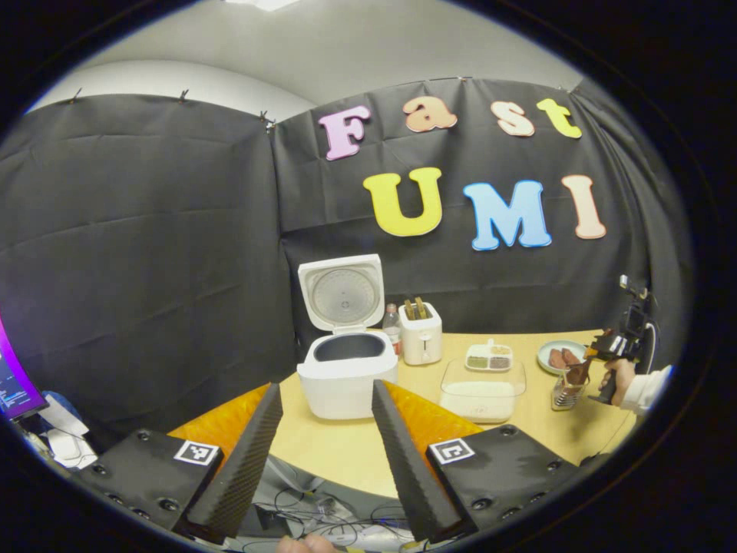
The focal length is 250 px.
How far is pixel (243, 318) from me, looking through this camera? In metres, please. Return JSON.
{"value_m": 1.028}
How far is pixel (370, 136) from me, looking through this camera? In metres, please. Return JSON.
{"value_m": 1.043}
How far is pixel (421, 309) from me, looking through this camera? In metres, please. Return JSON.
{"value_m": 0.852}
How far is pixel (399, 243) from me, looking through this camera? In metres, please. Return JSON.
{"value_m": 1.099}
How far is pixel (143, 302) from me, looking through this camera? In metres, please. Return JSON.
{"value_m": 0.585}
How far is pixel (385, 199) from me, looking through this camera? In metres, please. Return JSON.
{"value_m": 1.069}
